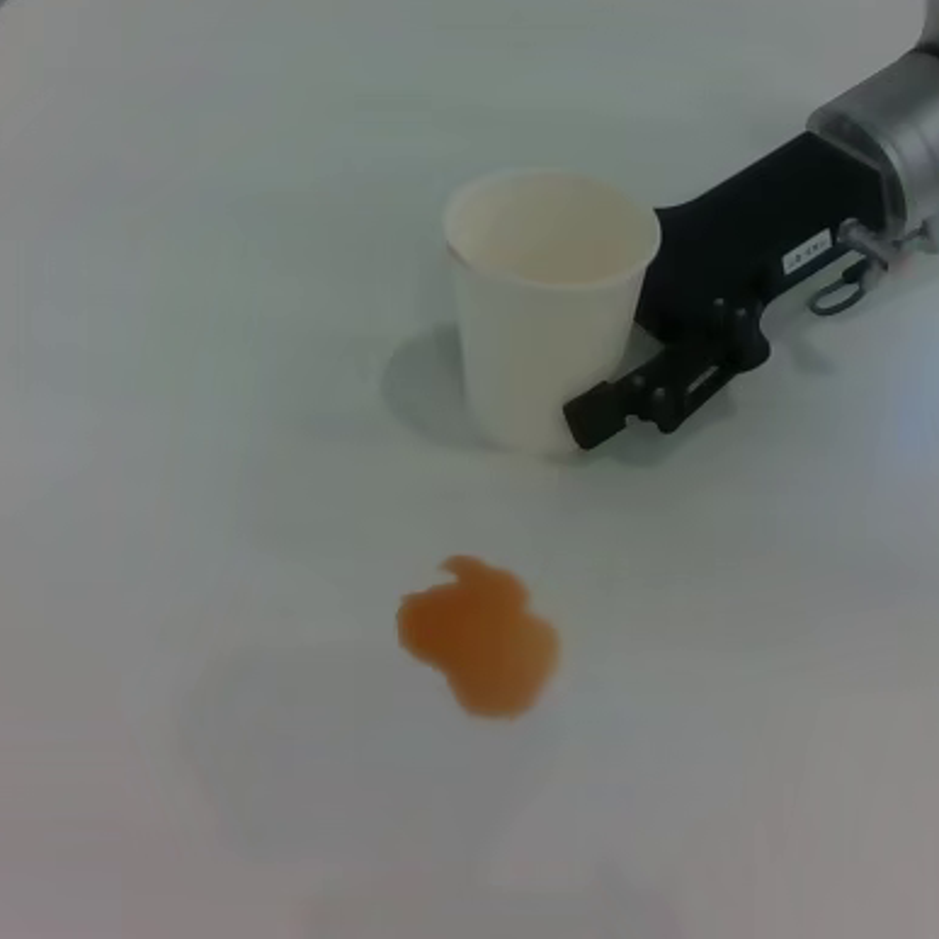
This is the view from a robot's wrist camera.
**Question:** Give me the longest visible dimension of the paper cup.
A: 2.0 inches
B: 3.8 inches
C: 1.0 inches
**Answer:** B

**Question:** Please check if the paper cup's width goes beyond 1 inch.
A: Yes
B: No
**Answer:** A

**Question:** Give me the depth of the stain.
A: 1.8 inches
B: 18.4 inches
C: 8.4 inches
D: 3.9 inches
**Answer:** B

